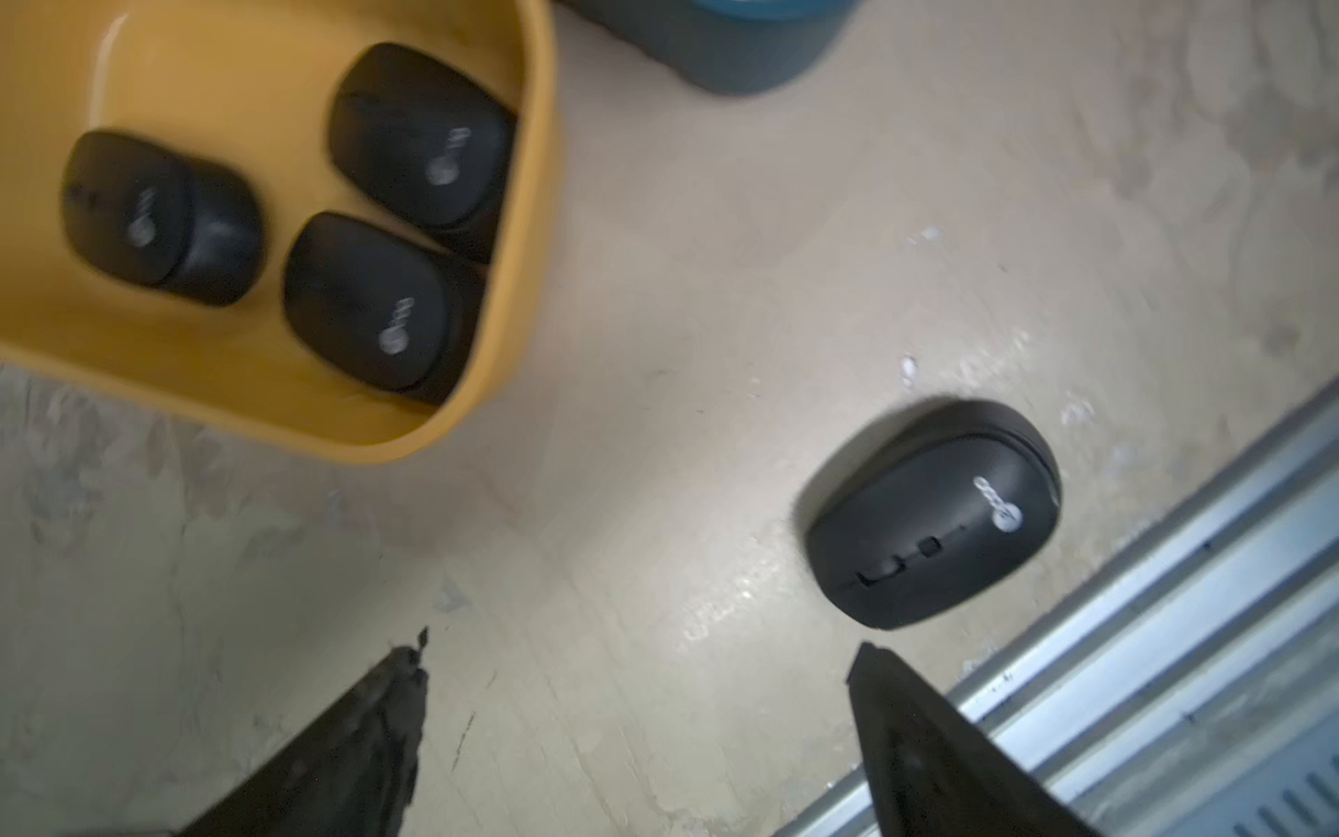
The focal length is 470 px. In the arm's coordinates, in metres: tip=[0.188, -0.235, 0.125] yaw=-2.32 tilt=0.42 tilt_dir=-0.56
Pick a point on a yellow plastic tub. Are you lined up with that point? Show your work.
Yellow plastic tub: at (216, 77)
Spot straight below the gripper: (672, 513)
Offset right in the image ≈ -0.199 m
Offset up in the image ≈ 0.180 m
Image right, in the arm's axes = (cos(yaw), sin(yaw)) = (cos(-2.32), sin(-2.32)) = (-0.681, -0.732)
Image up, in the arm's axes = (-sin(yaw), cos(yaw)) = (0.732, -0.681)
Move = offset right * image right + offset up * image up = -0.199 * (-0.681, -0.732) + 0.180 * (0.732, -0.681) = (0.267, 0.023) m
Target = tip + move = (0.188, -0.235) + (0.267, 0.023) = (0.455, -0.212) m
Distance to move = sqrt(0.267^2 + 0.023^2) = 0.268 m
Lined up (within 0.02 m)? 0.268 >= 0.02, so no
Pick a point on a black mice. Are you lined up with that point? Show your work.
Black mice: at (420, 132)
Spot straight below the gripper: (672, 513)
Offset right in the image ≈ -0.089 m
Offset up in the image ≈ 0.140 m
Image right, in the arm's axes = (cos(yaw), sin(yaw)) = (cos(-2.32), sin(-2.32)) = (-0.681, -0.732)
Image up, in the arm's axes = (-sin(yaw), cos(yaw)) = (0.732, -0.681)
Move = offset right * image right + offset up * image up = -0.089 * (-0.681, -0.732) + 0.140 * (0.732, -0.681) = (0.163, -0.030) m
Target = tip + move = (0.188, -0.235) + (0.163, -0.030) = (0.351, -0.265) m
Distance to move = sqrt(0.163^2 + (-0.030)^2) = 0.166 m
Lined up (within 0.02 m)? 0.166 >= 0.02, so no
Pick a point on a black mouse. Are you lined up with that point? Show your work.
Black mouse: at (946, 510)
Spot straight below the gripper: (672, 513)
Offset right in the image ≈ 0.102 m
Offset up in the image ≈ 0.010 m
Image right, in the arm's axes = (cos(yaw), sin(yaw)) = (cos(-2.32), sin(-2.32)) = (-0.681, -0.732)
Image up, in the arm's axes = (-sin(yaw), cos(yaw)) = (0.732, -0.681)
Move = offset right * image right + offset up * image up = 0.102 * (-0.681, -0.732) + 0.010 * (0.732, -0.681) = (-0.062, -0.081) m
Target = tip + move = (0.188, -0.235) + (-0.062, -0.081) = (0.126, -0.316) m
Distance to move = sqrt((-0.062)^2 + (-0.081)^2) = 0.102 m
Lined up (within 0.02 m)? 0.102 >= 0.02, so no
